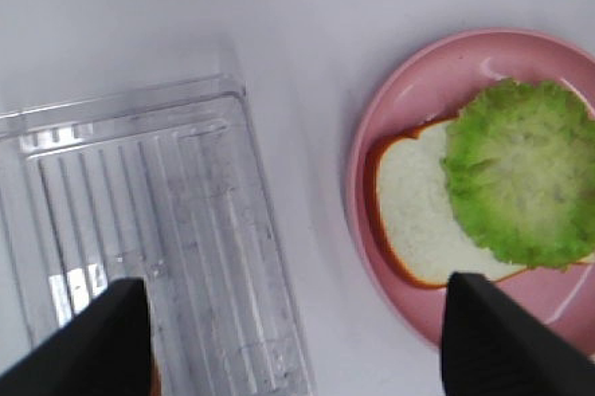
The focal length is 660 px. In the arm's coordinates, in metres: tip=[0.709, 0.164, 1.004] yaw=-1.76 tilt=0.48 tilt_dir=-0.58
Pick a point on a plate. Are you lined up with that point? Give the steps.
Plate: pixel (590, 304)
Where the gripper would land: (192, 238)
Error right in the picture ~ 0.249 m
Error up in the picture ~ -0.039 m
Picture right, in the arm's axes = (cos(yaw), sin(yaw)) = (cos(-1.76), sin(-1.76)) = (-0.188, -0.982)
Picture up, in the arm's axes = (-sin(yaw), cos(yaw)) = (0.982, -0.188)
Move = error right * picture right + error up * picture up = 0.249 * (-0.188, -0.982) + (-0.039) * (0.982, -0.188) = (-0.085, -0.237) m
Target = tip + move = (0.709, 0.164) + (-0.085, -0.237) = (0.624, -0.073) m
Length of the move = sqrt((-0.085)**2 + (-0.237)**2) = 0.252 m
Lined up (within 0.02 m)? 0.252 >= 0.02, so no
